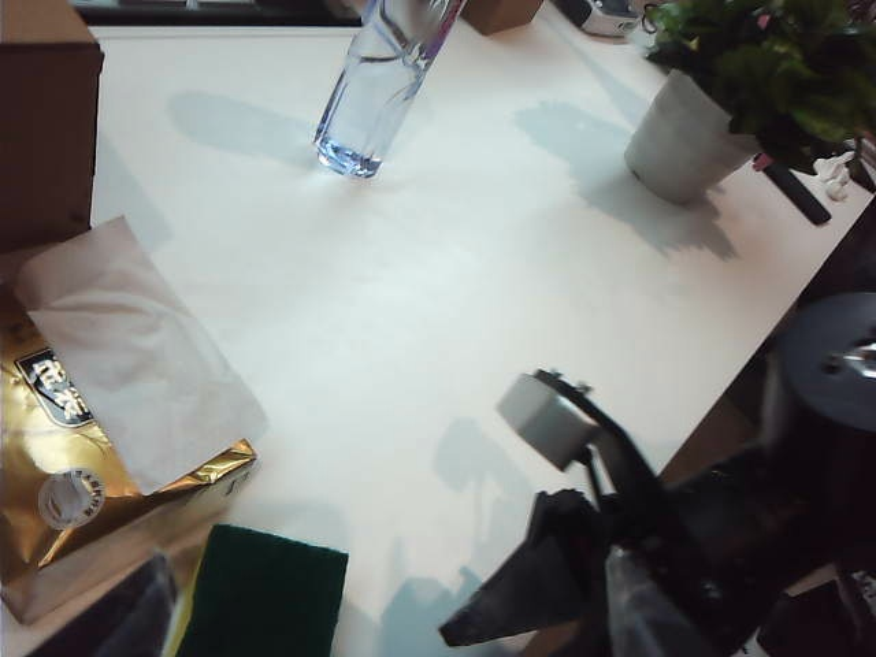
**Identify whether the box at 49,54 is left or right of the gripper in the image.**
Left.

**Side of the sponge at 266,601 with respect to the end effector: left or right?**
Left.

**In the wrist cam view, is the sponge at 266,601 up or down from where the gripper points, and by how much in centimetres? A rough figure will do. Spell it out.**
Seventeen centimetres down.

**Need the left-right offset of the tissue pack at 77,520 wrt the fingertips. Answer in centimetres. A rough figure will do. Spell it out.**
Fourteen centimetres to the left.

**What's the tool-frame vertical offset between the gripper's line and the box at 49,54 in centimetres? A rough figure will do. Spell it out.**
Six centimetres up.

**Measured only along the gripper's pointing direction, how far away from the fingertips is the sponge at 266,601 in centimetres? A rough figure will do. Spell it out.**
Twelve centimetres.

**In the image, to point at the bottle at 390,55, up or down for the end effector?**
Up.

